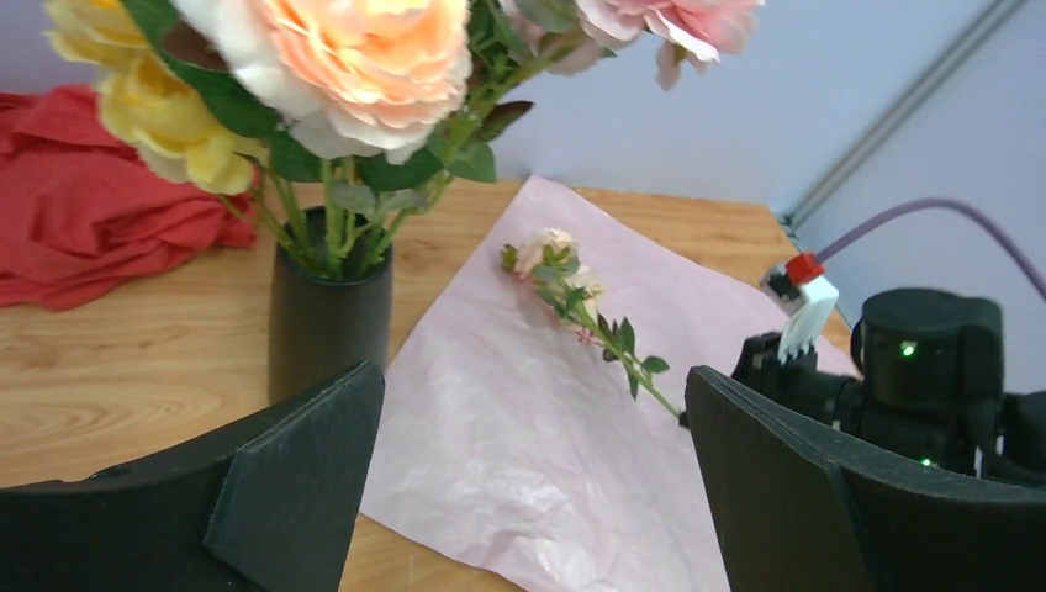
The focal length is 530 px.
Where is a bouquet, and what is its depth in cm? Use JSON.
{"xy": [267, 95], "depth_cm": 12.8}
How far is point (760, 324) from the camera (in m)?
0.75
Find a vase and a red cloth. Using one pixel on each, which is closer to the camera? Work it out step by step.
Vase: at (328, 313), depth ~ 34.0 cm
Red cloth: at (102, 225), depth ~ 44.5 cm
Depths: 34.0 < 44.5
Closer: vase
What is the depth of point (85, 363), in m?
0.44
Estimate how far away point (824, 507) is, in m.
0.08
